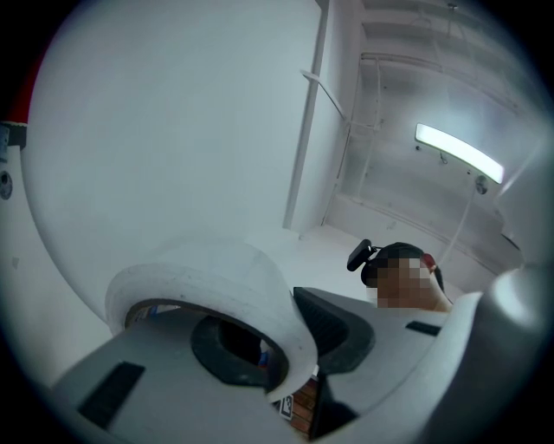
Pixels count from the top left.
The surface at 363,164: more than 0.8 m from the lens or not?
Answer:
Yes
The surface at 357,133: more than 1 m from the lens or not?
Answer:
Yes
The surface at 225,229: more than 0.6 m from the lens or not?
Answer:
Yes
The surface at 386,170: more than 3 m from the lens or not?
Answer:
No
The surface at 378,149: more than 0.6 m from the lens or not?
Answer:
Yes
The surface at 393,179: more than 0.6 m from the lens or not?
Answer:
Yes
